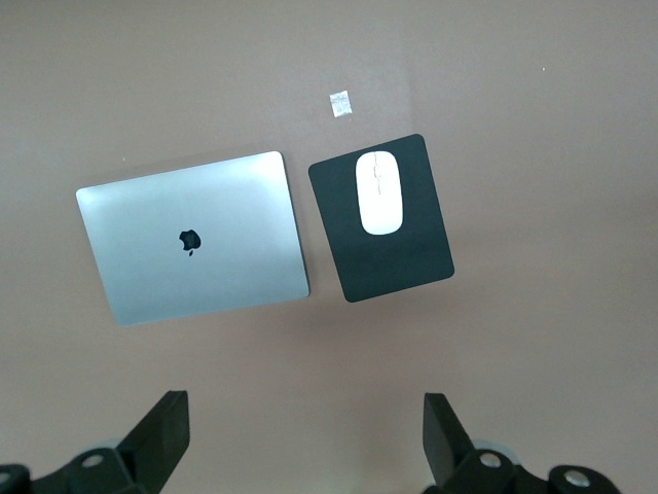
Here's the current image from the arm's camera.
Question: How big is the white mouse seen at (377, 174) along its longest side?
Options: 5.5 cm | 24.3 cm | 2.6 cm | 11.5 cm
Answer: 11.5 cm

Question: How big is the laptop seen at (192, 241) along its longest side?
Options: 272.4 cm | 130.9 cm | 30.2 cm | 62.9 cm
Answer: 30.2 cm

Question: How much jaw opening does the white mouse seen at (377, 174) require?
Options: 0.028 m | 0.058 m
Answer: 0.058 m

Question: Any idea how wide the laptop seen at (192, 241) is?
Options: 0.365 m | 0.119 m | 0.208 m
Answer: 0.208 m

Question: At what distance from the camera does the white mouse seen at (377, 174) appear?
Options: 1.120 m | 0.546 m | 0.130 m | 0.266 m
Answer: 0.546 m

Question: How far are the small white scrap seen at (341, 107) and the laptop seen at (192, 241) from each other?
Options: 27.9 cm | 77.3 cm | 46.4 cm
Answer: 27.9 cm

